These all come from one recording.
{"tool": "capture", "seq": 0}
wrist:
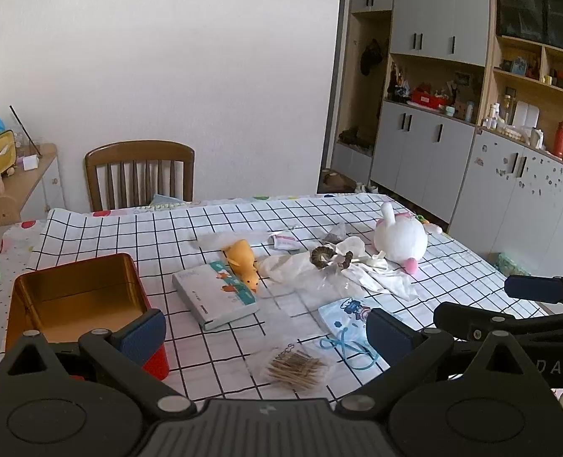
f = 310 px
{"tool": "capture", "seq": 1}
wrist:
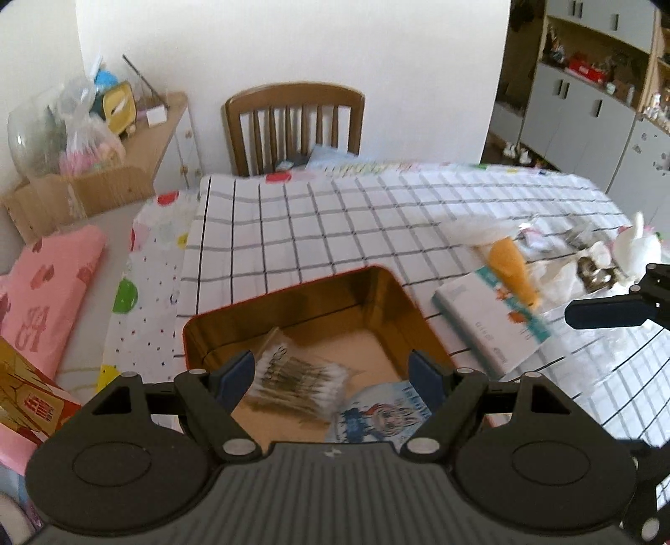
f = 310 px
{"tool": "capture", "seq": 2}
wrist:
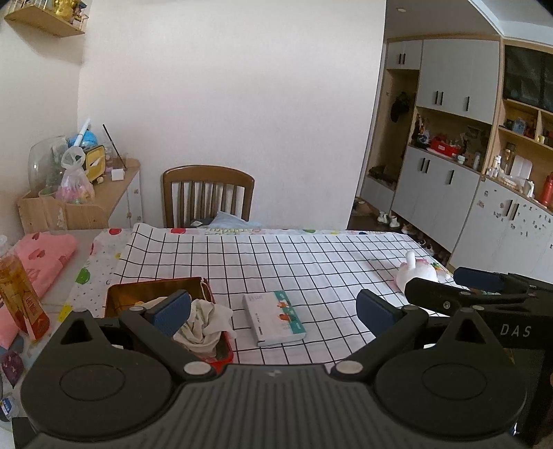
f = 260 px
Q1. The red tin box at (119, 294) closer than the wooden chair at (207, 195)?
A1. Yes

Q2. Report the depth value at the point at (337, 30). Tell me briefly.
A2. Roughly 42.6 inches.

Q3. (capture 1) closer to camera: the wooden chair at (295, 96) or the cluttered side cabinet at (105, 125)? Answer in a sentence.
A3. The cluttered side cabinet is in front.

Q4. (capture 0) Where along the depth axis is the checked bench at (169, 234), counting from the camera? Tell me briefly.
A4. About 23.0 inches from the camera.

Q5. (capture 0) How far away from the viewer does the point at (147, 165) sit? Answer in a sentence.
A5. That's 46.1 inches.

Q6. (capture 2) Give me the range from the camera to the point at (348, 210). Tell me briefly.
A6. Looks like 66.0 inches.

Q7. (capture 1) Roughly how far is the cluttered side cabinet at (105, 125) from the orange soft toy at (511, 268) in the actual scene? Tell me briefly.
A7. Looks like 29.5 inches.

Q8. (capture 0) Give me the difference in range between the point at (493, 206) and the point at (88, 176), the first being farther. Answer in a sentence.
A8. The point at (493, 206) sits 31.3 inches further back.

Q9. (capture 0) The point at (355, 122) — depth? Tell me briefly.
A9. Estimated at 130.0 inches.

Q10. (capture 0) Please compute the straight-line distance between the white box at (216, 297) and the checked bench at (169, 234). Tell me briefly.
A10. Best guess: 9.1 inches.

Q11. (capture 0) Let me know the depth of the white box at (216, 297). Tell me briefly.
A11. Maybe 16.2 inches.

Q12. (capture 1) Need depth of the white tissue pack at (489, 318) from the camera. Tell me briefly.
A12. Roughly 11.2 inches from the viewpoint.

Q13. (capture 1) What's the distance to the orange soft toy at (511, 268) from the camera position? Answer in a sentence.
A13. The orange soft toy at (511, 268) sits about 12.9 inches away.

